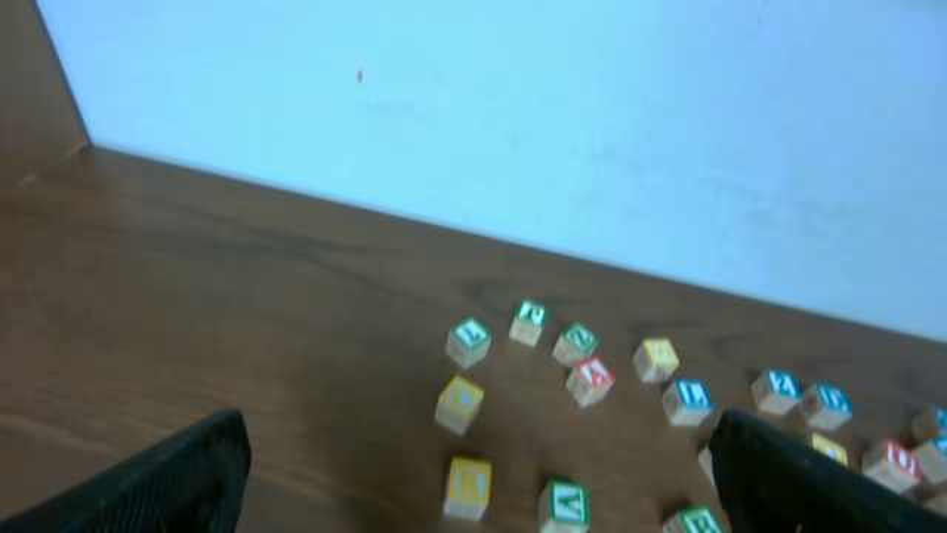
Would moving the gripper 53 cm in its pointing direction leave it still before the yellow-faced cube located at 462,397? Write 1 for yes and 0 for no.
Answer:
0
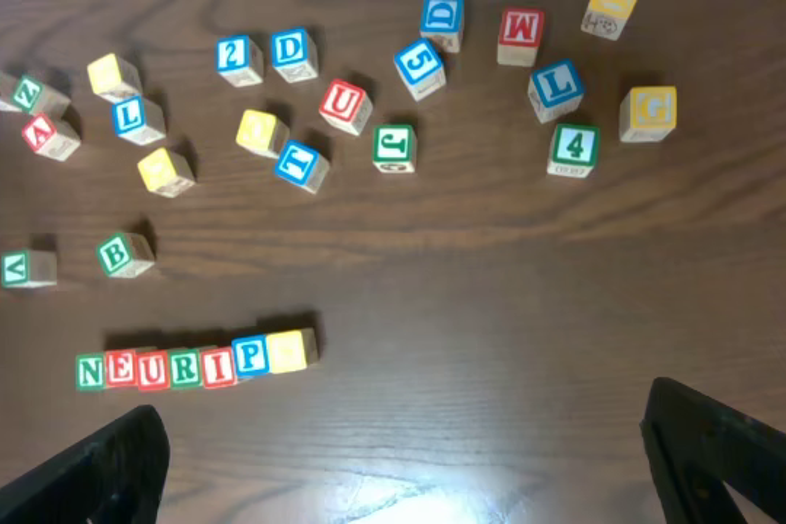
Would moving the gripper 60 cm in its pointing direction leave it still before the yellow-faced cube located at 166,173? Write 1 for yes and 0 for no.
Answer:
0
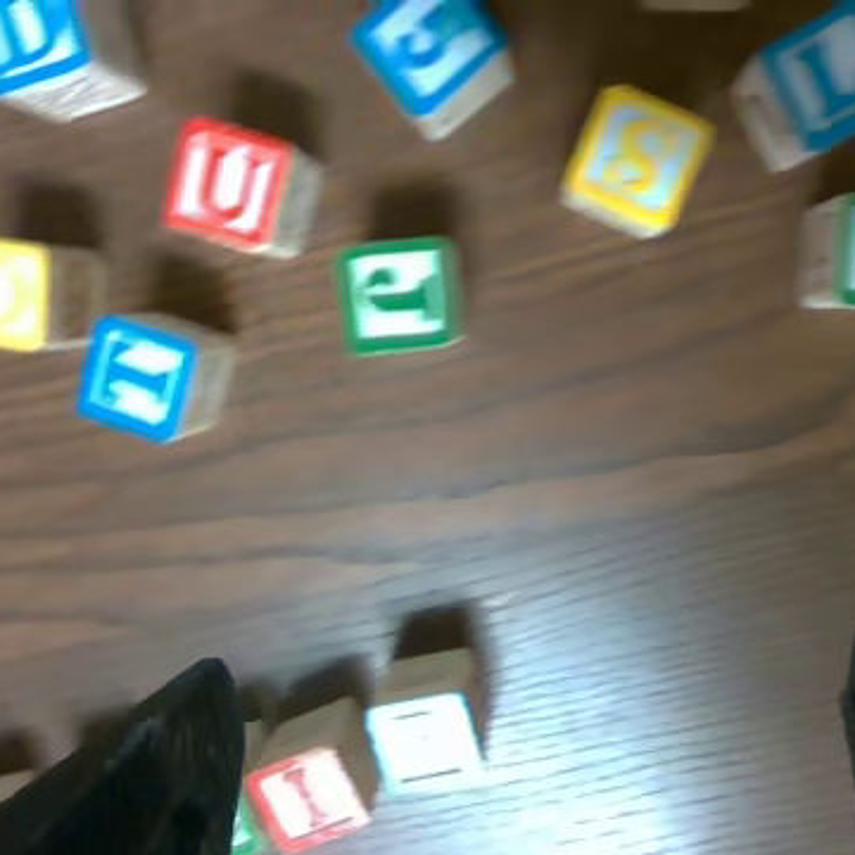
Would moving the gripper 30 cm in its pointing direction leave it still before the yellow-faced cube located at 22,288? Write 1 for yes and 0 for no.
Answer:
0
